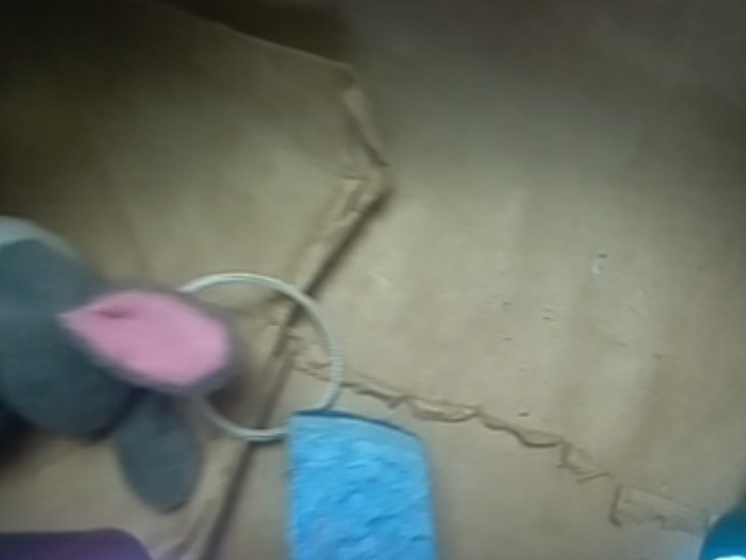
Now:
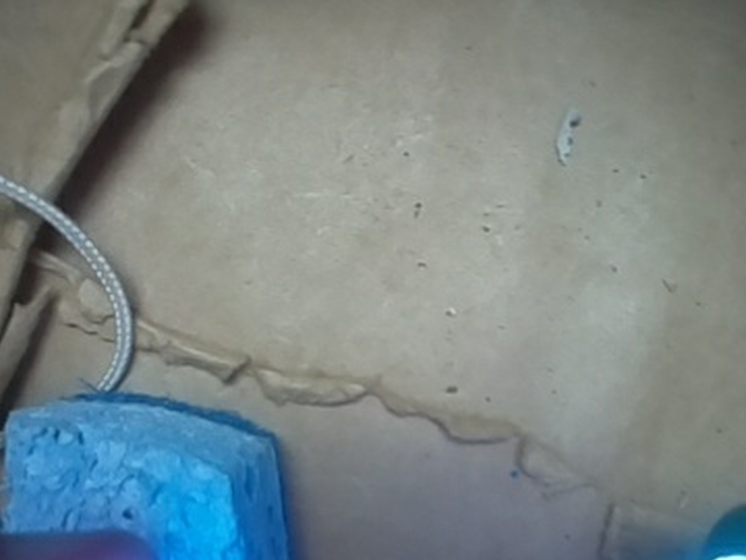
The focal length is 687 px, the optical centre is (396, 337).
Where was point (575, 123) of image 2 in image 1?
[602, 256]
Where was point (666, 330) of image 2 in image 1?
[654, 382]
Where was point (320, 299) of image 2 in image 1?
[448, 358]
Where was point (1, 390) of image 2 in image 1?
[262, 407]
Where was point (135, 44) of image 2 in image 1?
[355, 212]
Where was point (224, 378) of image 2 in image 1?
[390, 403]
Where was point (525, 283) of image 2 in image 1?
[569, 351]
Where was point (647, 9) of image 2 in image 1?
[647, 188]
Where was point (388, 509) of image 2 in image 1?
[485, 483]
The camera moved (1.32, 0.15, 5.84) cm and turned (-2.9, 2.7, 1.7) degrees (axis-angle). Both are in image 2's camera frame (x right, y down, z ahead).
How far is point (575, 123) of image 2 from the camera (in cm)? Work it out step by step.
Match in image 1: (602, 256)
Lens distortion: small
With the camera's turn undone = (602, 256) rotated by (2.9, -2.7, -1.7) degrees = (566, 216)
Shift in y = 216 − 123 = 93 px
Pixels from centre = 216 − 337 = -121 px
Depth = (focal length × move down − pixels from centre × move ahead) ÷ shift = (687 × 0.15 − (-121) × 5.84) ÷ 93 = (103.05 − (-706.64)) ÷ 93 = 809.69 ÷ 93 = 8.7 cm
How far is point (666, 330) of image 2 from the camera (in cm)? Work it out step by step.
Match in image 1: (654, 382)
Lens distortion: small
With the camera's turn undone = (654, 382) rotated by (2.9, -2.7, -1.7) degrees = (618, 340)
Shift in x = 618 − 666 = -48 px
Pixels from centre = 618 − 396 = 222 px
Depth = (focal length × move right − pixels from centre × move ahead) ÷ shift = (687 × 1.32 − 222 × 5.84) ÷ (-48) = (906.84 − 1296.48) ÷ (-48) = -389.64 ÷ (-48) = 8.1 cm
